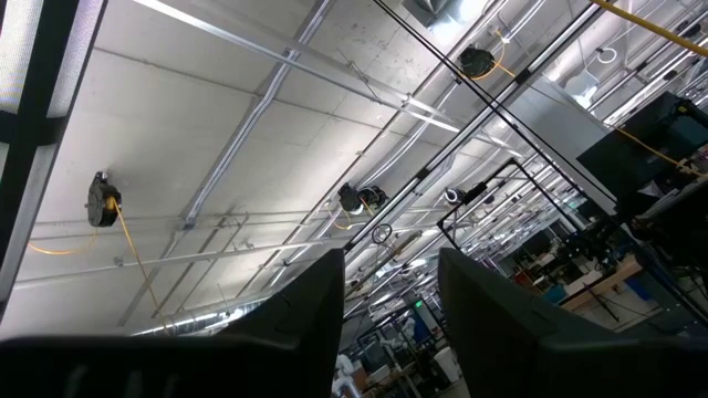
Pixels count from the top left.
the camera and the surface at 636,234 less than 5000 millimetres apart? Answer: Yes.
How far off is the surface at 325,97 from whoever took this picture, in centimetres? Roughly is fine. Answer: 260 centimetres.
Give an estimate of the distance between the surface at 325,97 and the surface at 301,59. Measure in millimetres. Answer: 431 millimetres.
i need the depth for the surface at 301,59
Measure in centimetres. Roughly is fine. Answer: 221 centimetres.
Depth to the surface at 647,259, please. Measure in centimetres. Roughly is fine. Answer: 191 centimetres.
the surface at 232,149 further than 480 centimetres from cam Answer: No.
